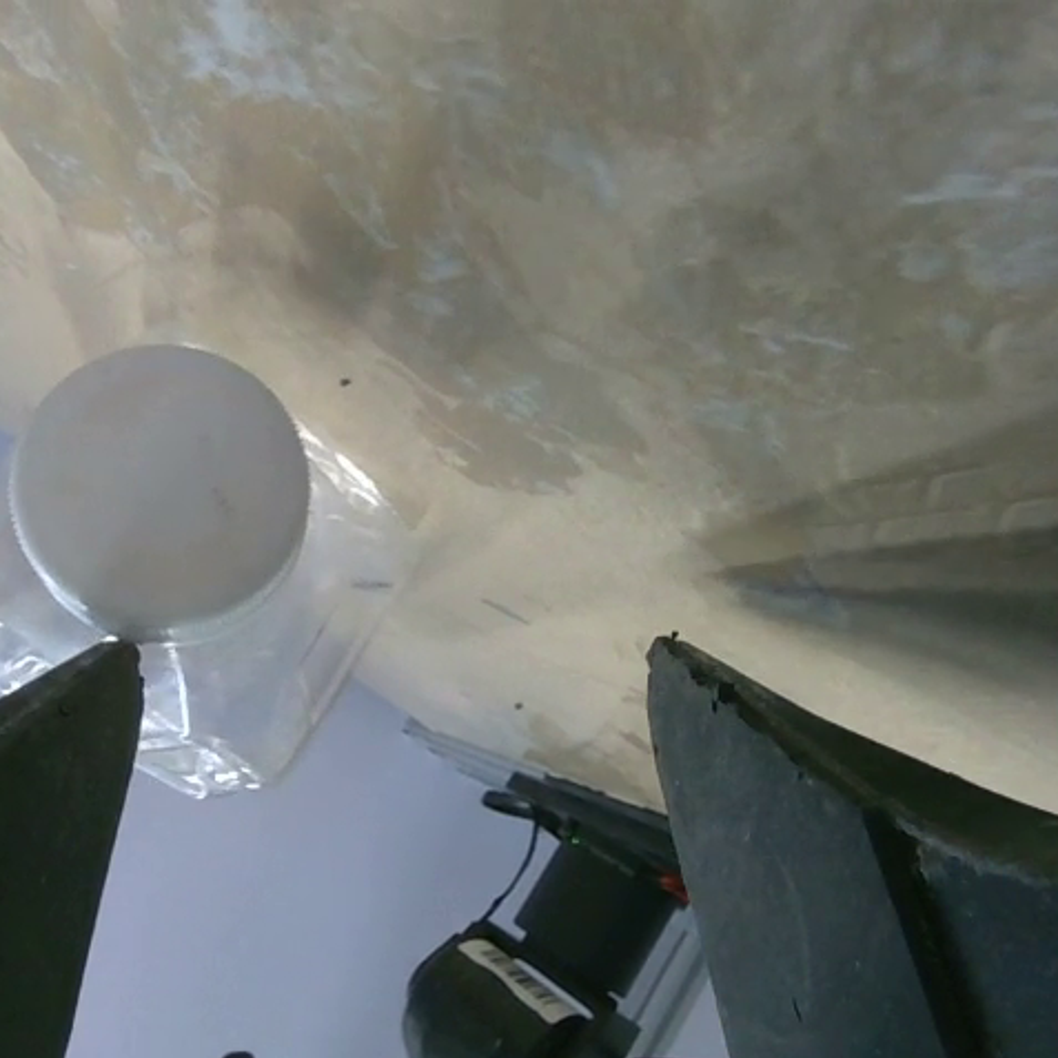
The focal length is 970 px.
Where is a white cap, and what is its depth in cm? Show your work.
Position in the image: (163, 466)
Opposite edges: (23, 547), (296, 430)
Size in pixels = sqrt((296 - 23)**2 + (547 - 430)**2) = 297 px
Real size ~ 3.9 cm
Distance from the camera = focal length * real size / size in pixels = 970 * 3.9 / 297 = 12.7 cm
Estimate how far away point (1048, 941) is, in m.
0.060
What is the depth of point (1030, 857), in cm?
6.7
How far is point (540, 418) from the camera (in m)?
0.134
